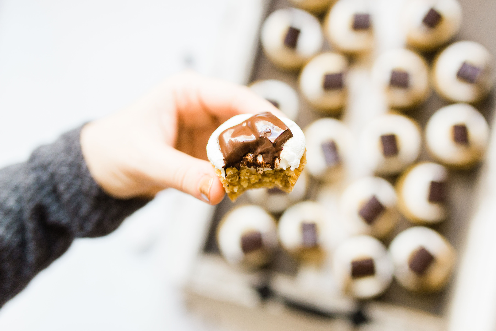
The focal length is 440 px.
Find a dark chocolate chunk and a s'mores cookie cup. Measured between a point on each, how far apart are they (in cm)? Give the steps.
Dark chocolate chunk: pixel (254, 141), depth ≈ 20.7 cm
S'mores cookie cup: pixel (257, 153), depth ≈ 21.1 cm
Gap in the image plane ≈ 0.6 cm
Depth gap = 21.1 − 20.7 = 0.4 cm
Straight-line distance = √(gap in the image plane² + depth gap²) = √(0.6² + 0.4²) = 0.7 cm
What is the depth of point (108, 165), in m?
0.269
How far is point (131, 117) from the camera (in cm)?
27.3
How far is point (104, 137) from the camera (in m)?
0.272
